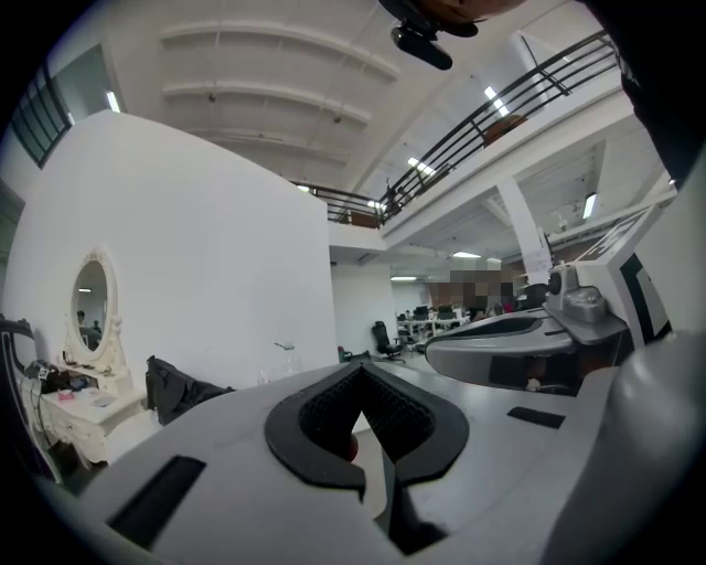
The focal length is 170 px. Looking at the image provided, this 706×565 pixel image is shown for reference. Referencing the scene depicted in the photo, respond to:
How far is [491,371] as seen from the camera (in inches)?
3.08

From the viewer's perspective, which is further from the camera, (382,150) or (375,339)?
(375,339)

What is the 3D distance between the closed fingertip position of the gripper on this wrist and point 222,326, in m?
1.018

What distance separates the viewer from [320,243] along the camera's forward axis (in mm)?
1160

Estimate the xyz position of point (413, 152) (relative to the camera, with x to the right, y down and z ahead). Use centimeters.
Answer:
(119.1, -287.4, 309.9)

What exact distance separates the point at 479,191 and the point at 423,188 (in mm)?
1353

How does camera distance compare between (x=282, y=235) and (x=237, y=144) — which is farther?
(x=237, y=144)

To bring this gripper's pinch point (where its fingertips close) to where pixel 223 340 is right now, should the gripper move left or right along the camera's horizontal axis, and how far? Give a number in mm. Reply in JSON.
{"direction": "left", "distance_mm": 754}

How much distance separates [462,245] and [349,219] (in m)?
3.200

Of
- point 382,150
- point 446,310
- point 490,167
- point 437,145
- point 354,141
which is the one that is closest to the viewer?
point 490,167

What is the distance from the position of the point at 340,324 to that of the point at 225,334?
319.7 centimetres

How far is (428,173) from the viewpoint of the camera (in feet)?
8.862

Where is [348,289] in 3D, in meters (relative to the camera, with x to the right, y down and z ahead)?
(-0.287, 0.203, 4.156)

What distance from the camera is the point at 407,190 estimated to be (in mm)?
3286

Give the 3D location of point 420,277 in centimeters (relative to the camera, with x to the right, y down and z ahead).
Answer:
(232.7, -15.3, 614.8)

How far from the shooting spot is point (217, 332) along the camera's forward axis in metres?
0.736

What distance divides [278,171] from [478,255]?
22.303 ft

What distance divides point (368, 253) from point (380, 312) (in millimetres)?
1726

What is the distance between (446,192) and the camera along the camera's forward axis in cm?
207.8

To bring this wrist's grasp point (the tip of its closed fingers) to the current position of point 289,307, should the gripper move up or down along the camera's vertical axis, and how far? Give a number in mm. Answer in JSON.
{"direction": "down", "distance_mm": 102}

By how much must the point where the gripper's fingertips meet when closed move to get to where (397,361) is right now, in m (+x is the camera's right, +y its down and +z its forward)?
(0.910, 1.878, 3.657)

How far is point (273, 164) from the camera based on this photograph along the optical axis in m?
3.900

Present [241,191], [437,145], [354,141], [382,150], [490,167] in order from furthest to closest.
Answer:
[354,141] > [382,150] > [437,145] > [490,167] > [241,191]

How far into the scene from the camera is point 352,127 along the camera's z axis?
10.530ft

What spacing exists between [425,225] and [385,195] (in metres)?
1.740

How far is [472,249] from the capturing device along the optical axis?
4513 millimetres

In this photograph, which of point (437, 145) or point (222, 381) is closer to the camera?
point (222, 381)
